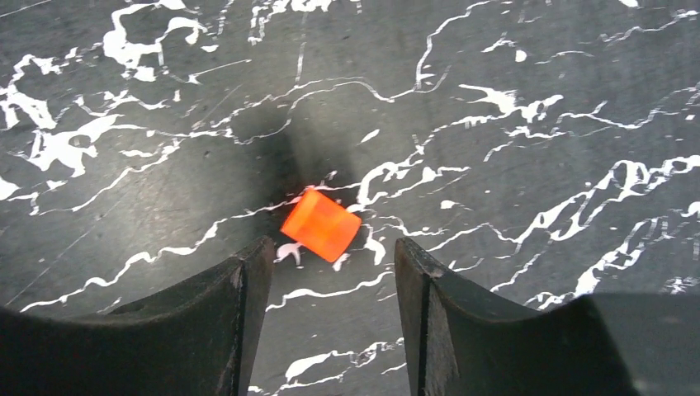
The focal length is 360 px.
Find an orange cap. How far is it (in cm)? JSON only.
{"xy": [321, 224], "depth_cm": 17.4}
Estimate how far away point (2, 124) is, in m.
0.150
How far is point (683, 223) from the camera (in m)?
0.245
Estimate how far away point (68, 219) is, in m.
0.162
